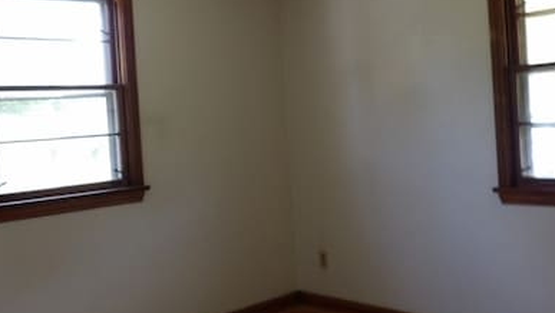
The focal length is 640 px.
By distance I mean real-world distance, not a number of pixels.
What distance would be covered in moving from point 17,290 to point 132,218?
744mm

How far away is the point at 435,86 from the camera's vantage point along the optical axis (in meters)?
3.77

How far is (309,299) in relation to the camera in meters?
4.61

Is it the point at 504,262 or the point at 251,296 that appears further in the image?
the point at 251,296

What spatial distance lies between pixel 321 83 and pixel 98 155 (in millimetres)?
1596

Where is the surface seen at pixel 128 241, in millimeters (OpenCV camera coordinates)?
(-868, 495, 3725)

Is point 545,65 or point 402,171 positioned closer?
point 545,65

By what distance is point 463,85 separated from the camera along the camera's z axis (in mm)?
3631

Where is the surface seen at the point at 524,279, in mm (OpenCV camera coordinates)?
(1327, 658, 3492)

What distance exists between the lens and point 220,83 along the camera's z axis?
166 inches

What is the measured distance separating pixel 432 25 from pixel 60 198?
2320 millimetres

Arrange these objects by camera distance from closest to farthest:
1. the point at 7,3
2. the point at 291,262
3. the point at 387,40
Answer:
the point at 7,3, the point at 387,40, the point at 291,262

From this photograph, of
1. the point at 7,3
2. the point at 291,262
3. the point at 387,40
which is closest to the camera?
the point at 7,3

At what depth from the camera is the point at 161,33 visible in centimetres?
387

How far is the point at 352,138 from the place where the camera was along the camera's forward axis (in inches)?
167

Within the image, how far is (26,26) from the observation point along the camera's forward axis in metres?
3.36

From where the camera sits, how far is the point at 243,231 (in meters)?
4.36

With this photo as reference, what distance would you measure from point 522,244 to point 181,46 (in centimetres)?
230

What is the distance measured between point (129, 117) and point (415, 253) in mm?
1912

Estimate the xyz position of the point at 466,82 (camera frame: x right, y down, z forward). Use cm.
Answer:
(107, -42, 362)

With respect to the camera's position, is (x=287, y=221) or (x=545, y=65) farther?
(x=287, y=221)

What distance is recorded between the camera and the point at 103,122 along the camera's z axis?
3697 mm

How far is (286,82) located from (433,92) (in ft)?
3.99
